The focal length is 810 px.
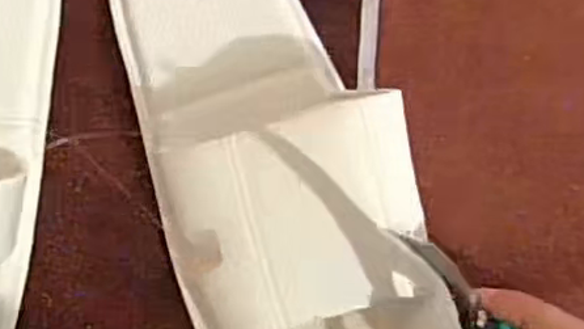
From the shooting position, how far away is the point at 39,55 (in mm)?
396

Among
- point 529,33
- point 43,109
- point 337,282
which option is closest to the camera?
point 337,282

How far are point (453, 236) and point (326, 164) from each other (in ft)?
0.520

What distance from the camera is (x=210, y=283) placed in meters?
0.355

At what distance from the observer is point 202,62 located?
0.405 meters

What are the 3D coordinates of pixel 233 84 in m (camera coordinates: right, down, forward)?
(-0.029, -0.040, 0.404)

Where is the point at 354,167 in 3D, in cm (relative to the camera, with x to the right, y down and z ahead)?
(2.6, 0.1, 35.4)

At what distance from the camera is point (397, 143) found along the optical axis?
364 mm

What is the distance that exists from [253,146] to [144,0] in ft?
0.371

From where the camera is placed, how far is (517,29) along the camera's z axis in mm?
472

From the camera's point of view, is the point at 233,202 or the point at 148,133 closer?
the point at 233,202

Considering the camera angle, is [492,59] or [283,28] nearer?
[283,28]

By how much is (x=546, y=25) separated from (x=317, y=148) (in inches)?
7.43

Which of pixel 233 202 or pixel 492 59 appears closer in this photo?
pixel 233 202

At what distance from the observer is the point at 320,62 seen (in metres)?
0.411

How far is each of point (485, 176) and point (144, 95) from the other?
204 mm

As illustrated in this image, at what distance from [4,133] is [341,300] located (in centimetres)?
17.8

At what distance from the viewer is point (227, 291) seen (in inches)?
13.87

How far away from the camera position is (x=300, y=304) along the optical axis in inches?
13.70

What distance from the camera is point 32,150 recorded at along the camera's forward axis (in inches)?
15.02

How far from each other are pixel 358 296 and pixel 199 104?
0.124m

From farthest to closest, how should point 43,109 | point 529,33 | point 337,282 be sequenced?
point 529,33, point 43,109, point 337,282

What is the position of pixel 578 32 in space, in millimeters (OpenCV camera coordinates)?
(156, -73, 471)
